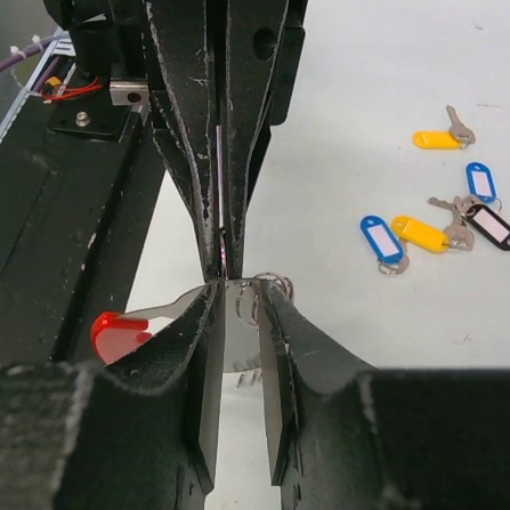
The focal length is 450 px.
1. Sideways adjustment for the blue-tagged key at pixel x=382, y=241? Use a full sentence.
The side-to-side move that centers the gripper on the blue-tagged key at pixel x=382, y=241 is 11.5 centimetres to the right.
2. left or right of the jaws: the small silver key at pixel x=461, y=132
Use a full sentence.
Relative to the gripper, the small silver key at pixel x=461, y=132 is on the right.
3. Distance from the end of the fingers to the yellow tag at pixel x=426, y=139, please. Use a full sentence.
Measured from the fingertips, the yellow tag at pixel x=426, y=139 is 34.8 centimetres away.
4. Should the hand be moved left or right to match up with the yellow-tagged key at pixel x=407, y=229? Use a full sentence.
With the gripper as reference, the yellow-tagged key at pixel x=407, y=229 sits to the right.
5. What's the approach-axis offset to the yellow-tagged key at pixel x=407, y=229 from the fingertips? Use a full sentence.
Along the gripper's pointing direction, the yellow-tagged key at pixel x=407, y=229 lies ahead of the fingertips by 15.9 centimetres.
6. After going 7.3 centimetres forward, am I still short of the blue-tagged key at pixel x=382, y=241? Reply YES or NO.
YES
